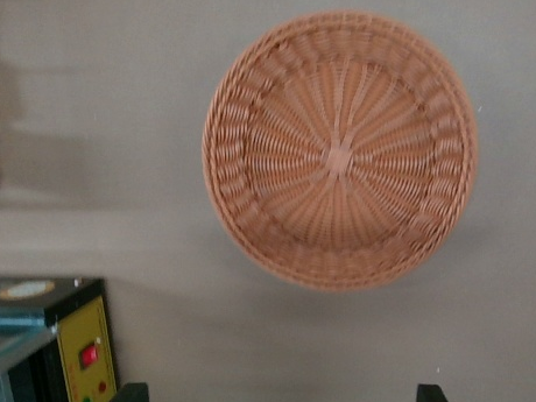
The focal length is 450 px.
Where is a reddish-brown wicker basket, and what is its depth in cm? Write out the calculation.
Position in the image: (341, 138)
Edge pixels: (242, 248), (437, 53)
Apparent size = √((437 − 242)² + (248 − 53)²) = 276 px
True size ≈ 29.0 cm
Depth = focal length × true size ÷ apparent size = 450 × 29.0 ÷ 276 = 47.3 cm
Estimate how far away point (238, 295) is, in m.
0.591
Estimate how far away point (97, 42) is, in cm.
52.6
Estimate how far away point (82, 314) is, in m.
0.556
